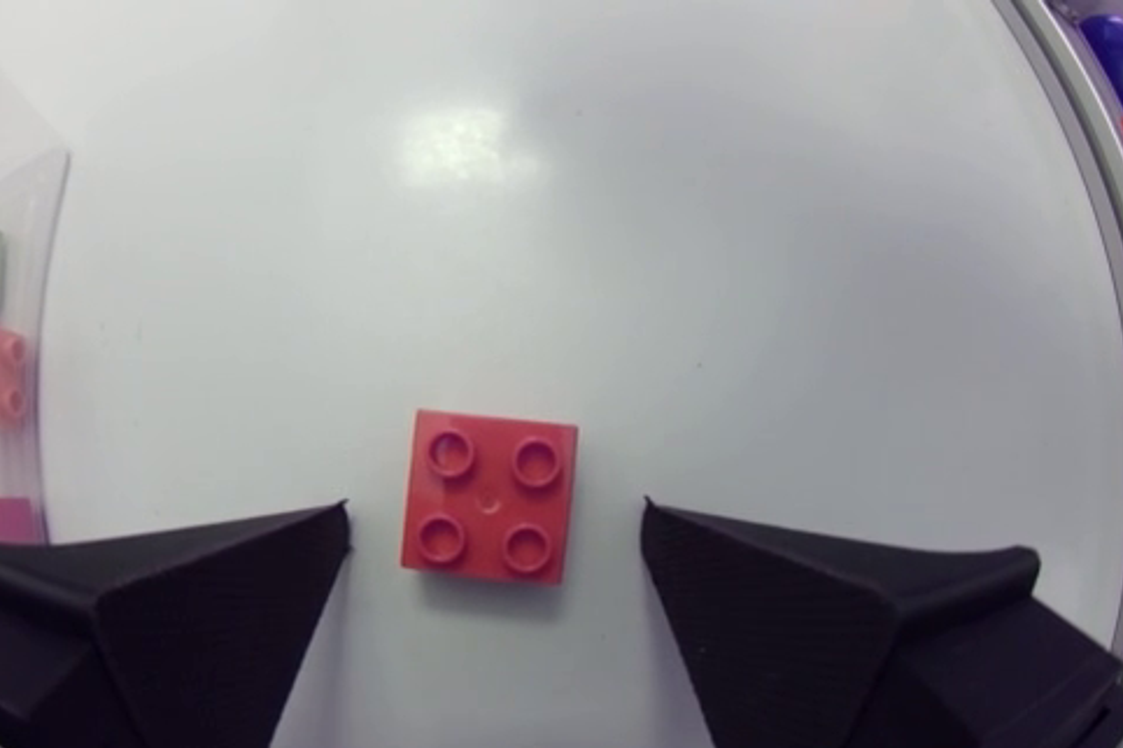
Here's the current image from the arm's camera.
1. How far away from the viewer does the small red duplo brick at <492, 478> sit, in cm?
9.9 centimetres
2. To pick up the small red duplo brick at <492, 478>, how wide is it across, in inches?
1.2 inches
